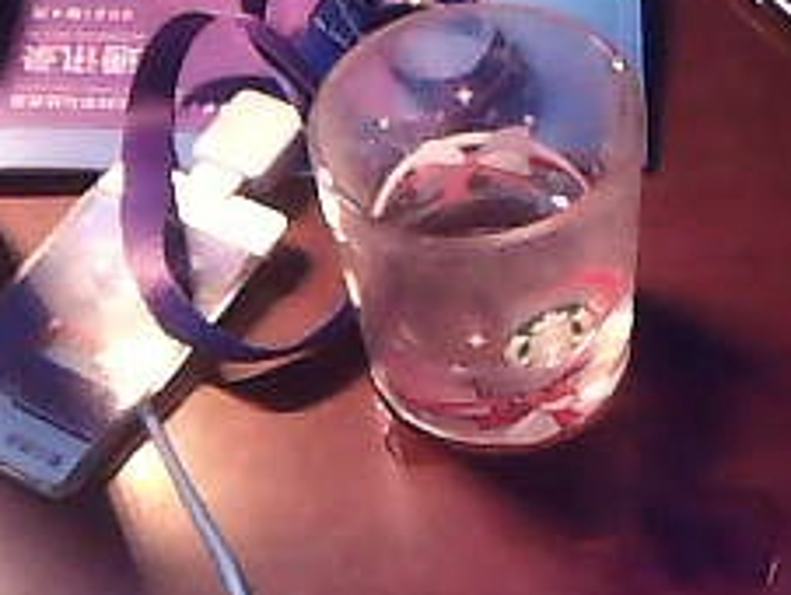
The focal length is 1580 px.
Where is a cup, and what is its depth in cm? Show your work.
Location: (477, 131)
Edge pixels: (476, 5), (476, 446)
Size in the image = 446 - 5 = 441 px
Real size ≈ 11.2 cm
Depth = focal length * real size / size in the image = 1580 * 11.2 / 441 = 40.1 cm
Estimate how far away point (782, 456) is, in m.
0.422
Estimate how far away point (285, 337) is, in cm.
44.6
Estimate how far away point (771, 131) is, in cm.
48.7
